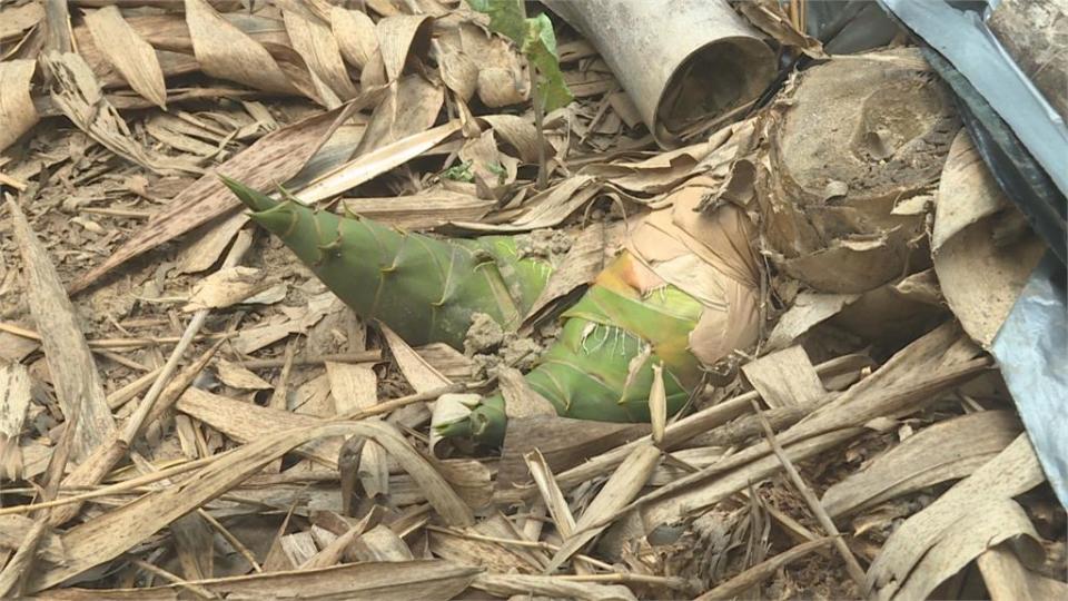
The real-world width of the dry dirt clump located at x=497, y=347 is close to 0.034 m.
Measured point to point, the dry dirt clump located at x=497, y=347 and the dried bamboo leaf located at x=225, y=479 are 0.219 m apart.
